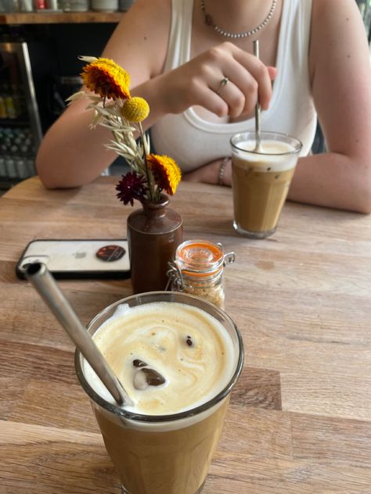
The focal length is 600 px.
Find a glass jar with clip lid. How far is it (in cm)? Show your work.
Location: (200, 270)
Opposite edges: (183, 241), (223, 308)
Apparent span = √((223 − 183)² + (308 − 241)²) = 78 px
Physical span ≈ 6.9 cm
Distance = focal length × physical span ÷ apparent span = 600 × 6.9 ÷ 78 = 53.1 cm
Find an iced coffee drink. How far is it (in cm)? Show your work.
Location: (261, 180)
Opposite edges: (252, 238), (269, 132)
Apparent span = √((269 − 252)² + (238 − 132)²) = 107 px
Physical span ≈ 12.3 cm
Distance = focal length × physical span ÷ apparent span = 600 × 12.3 ÷ 107 = 69.0 cm
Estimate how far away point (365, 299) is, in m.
0.596
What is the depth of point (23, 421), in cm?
47.3
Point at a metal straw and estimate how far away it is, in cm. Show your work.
Location: (75, 328)
Opposite edges: (30, 264), (127, 403)
Apparent span = √((127 − 30)² + (403 − 264)²) = 169 px
Physical span ≈ 10.0 cm
Distance = focal length × physical span ÷ apparent span = 600 × 10.0 ÷ 169 = 35.5 cm
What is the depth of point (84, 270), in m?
0.615
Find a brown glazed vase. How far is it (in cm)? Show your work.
Location: (153, 244)
Opposite edges: (145, 291), (161, 194)
Apparent span = √((161 − 145)² + (291 − 194)²) = 98 px
Physical span ≈ 9.0 cm
Distance = focal length × physical span ÷ apparent span = 600 × 9.0 ÷ 98 = 55.1 cm
